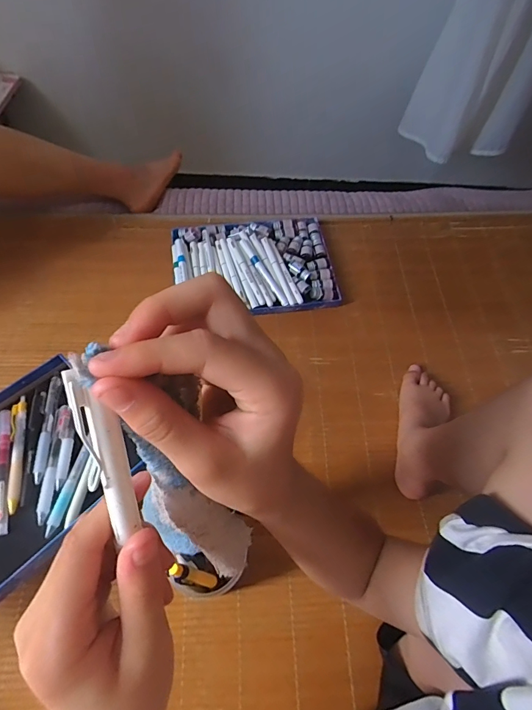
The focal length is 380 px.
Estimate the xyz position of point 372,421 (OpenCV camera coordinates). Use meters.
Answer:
(0.153, 0.096, 0.541)

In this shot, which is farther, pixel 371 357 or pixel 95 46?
pixel 95 46

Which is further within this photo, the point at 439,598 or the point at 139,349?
the point at 439,598

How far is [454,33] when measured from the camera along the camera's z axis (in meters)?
0.891

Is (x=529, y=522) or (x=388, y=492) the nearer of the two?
(x=529, y=522)

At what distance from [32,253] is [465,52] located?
3.418ft

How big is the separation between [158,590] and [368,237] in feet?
2.270

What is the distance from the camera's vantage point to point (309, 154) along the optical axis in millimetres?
1371

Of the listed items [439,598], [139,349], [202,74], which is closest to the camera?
[139,349]

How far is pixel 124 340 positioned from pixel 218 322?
3.4 centimetres

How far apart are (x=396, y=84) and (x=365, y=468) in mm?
1059

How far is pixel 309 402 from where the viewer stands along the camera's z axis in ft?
1.823

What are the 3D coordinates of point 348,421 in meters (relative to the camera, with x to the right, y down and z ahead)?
(0.119, 0.096, 0.543)

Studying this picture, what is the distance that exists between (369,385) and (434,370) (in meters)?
0.102

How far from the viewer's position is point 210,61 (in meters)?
1.294

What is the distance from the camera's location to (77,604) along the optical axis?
0.135m

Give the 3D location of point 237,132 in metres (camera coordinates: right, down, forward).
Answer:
(-0.111, -0.847, 1.438)

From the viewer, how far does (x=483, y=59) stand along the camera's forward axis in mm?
849

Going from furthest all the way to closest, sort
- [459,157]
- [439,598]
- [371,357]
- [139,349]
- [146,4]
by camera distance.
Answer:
[146,4], [459,157], [371,357], [439,598], [139,349]

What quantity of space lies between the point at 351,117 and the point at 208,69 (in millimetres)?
546

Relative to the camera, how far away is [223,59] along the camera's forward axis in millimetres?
1280

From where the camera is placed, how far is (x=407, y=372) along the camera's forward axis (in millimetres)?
566

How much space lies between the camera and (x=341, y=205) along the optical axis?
2.504 ft
